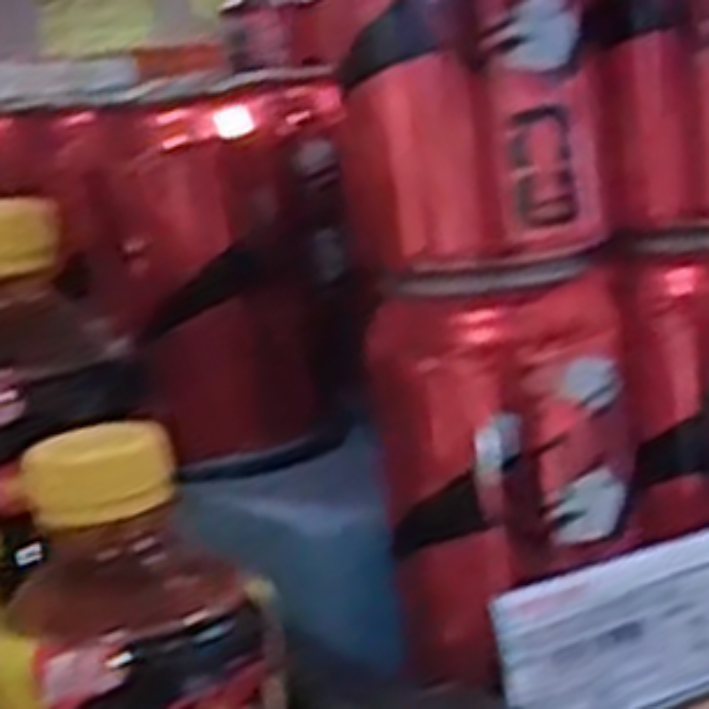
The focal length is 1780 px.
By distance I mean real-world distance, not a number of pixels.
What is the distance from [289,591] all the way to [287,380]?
76 millimetres

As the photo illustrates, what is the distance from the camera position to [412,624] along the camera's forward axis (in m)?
0.449

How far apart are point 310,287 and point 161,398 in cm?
5.8

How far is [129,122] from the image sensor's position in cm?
53.6

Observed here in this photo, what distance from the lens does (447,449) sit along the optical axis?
0.440m

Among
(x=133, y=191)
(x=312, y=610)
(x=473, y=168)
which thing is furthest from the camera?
(x=133, y=191)

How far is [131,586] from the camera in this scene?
0.412 meters

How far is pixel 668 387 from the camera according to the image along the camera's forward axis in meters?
0.464

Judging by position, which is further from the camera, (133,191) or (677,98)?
(133,191)

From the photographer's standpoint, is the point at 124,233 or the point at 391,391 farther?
the point at 124,233

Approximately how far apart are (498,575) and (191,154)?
0.555ft

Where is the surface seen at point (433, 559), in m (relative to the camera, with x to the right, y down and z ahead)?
(0.020, 0.052, 0.448)

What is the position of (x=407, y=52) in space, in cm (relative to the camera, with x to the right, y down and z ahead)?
(1.3, -7.0, 41.7)

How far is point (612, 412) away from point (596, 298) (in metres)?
0.028

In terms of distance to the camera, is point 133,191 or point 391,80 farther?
point 133,191

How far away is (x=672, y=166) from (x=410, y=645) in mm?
140

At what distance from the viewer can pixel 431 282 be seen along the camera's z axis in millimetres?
433

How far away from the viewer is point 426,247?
429mm

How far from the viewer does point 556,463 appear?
422mm

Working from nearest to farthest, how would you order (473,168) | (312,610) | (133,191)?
1. (473,168)
2. (312,610)
3. (133,191)

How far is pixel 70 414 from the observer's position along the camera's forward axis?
44.0 centimetres

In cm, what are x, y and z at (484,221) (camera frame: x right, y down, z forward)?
(3.1, -3.1, 42.2)

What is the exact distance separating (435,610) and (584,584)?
0.044m
